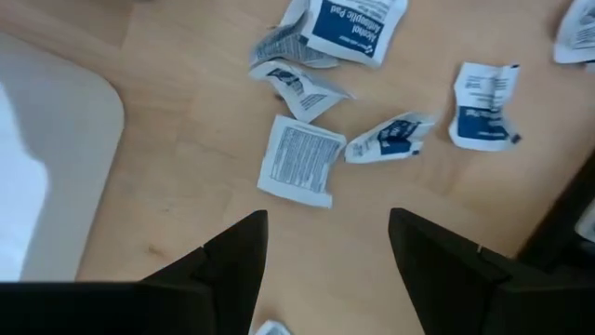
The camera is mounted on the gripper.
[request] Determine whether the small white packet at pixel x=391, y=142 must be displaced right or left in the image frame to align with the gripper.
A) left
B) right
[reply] A
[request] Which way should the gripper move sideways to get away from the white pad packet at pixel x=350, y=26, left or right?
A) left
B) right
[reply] A
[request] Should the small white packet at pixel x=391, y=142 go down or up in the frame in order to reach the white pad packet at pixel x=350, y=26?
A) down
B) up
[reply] B
